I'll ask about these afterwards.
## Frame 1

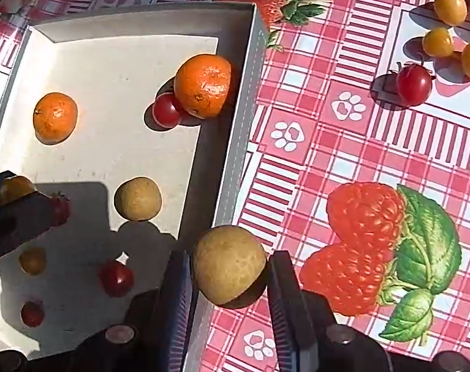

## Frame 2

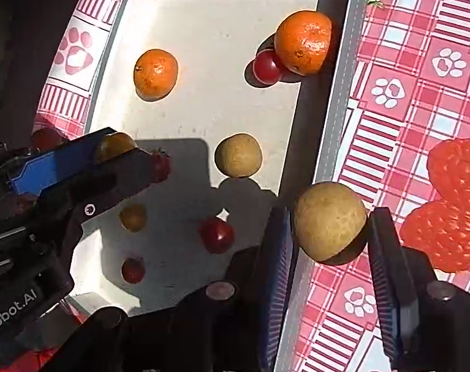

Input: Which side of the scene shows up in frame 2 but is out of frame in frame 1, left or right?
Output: left
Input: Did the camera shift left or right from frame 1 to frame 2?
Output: left
